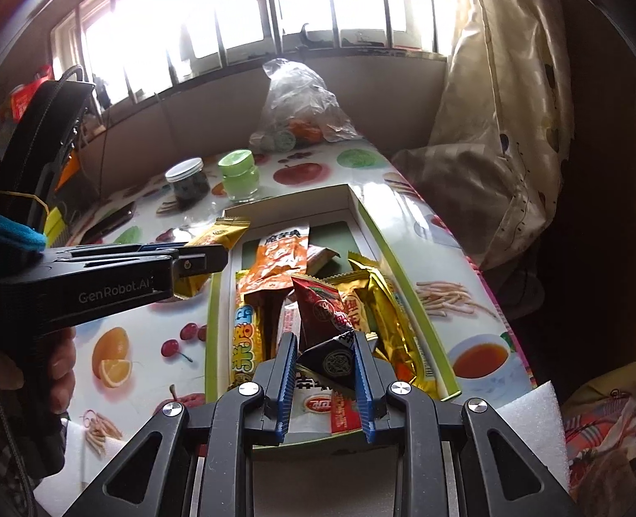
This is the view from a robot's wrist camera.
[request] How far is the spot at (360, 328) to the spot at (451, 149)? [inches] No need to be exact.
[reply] About 21 inches.
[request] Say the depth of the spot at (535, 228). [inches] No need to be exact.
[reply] Roughly 15 inches from the viewpoint.
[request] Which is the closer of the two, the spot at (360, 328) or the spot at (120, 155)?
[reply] The spot at (360, 328) is the nearer one.
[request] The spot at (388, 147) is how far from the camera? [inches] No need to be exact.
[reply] It's 25 inches away.
